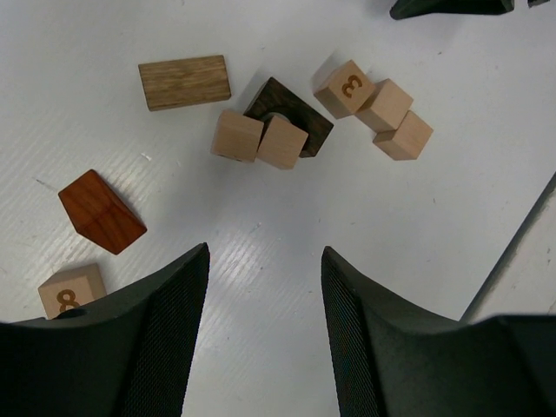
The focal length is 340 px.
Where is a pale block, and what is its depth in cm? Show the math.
Location: (383, 113)
Edge pixels: (372, 128), (399, 88)
Apparent span = sqrt((399 - 372)**2 + (128 - 88)**2) = 48 px
Real span ~ 3.7 cm
Depth = focal length * real span / apparent span = 340 * 3.7 / 48 = 26.2 cm
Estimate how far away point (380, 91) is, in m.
0.265
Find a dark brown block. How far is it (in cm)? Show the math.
Location: (274, 99)
Edge pixels: (257, 94), (321, 143)
Apparent span = sqrt((321 - 257)**2 + (143 - 94)**2) = 81 px
Real span ~ 5.9 cm
Depth = focal length * real span / apparent span = 340 * 5.9 / 81 = 24.8 cm
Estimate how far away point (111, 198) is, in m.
0.225
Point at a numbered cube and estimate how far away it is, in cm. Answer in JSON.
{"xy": [72, 288], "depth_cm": 21.8}
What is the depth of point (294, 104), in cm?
24.7
